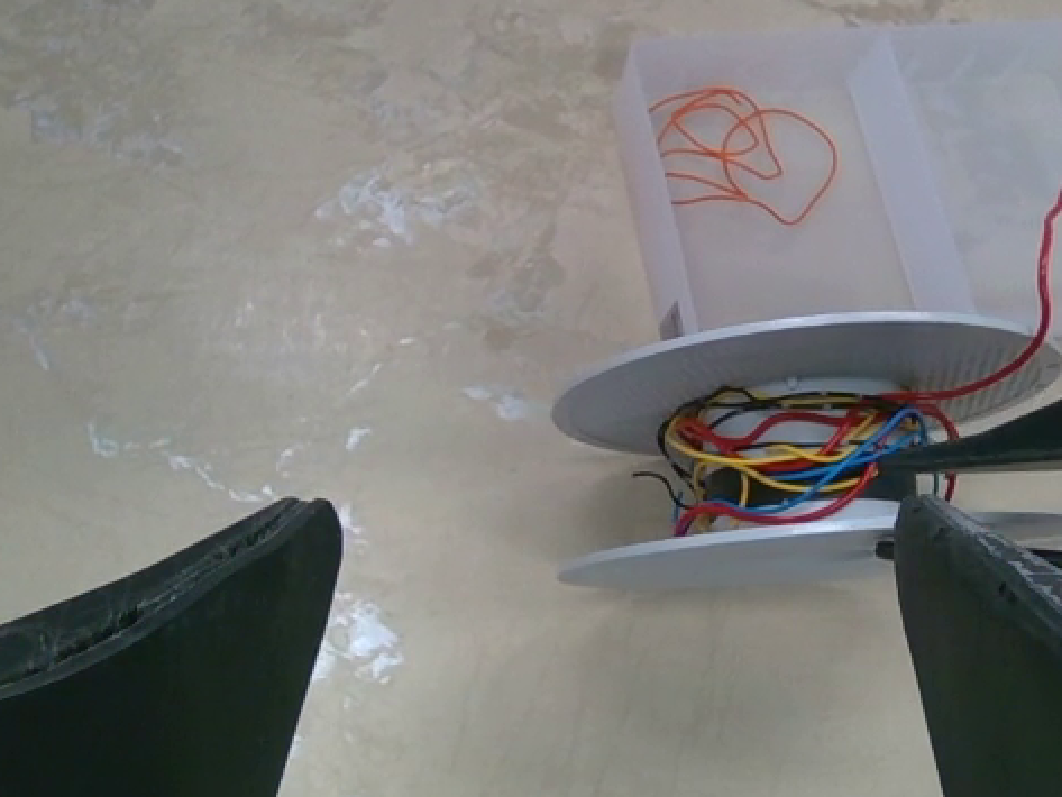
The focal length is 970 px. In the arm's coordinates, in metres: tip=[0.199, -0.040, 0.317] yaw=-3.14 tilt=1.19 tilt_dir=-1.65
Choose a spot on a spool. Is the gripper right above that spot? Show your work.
Spool: at (753, 380)
Going straight down, the gripper lands at: (502, 645)
Offset right in the picture ≈ 0.072 m
Offset up in the picture ≈ 0.080 m
Picture right, in the arm's axes = (cos(yaw), sin(yaw)) = (cos(-3.14), sin(-3.14)) = (-1.000, -0.002)
Picture up, in the arm's axes = (-sin(yaw), cos(yaw)) = (0.002, -1.000)
Move = offset right * picture right + offset up * picture up = 0.072 * (-1.000, -0.002) + 0.080 * (0.002, -1.000) = (-0.072, -0.080) m
Goal = tip + move = (0.199, -0.040) + (-0.072, -0.080) = (0.127, -0.120) m
Distance to move = sqrt((-0.072)^2 + (-0.080)^2) = 0.108 m
Lined up (within 0.02 m)? 0.108 >= 0.02, so no
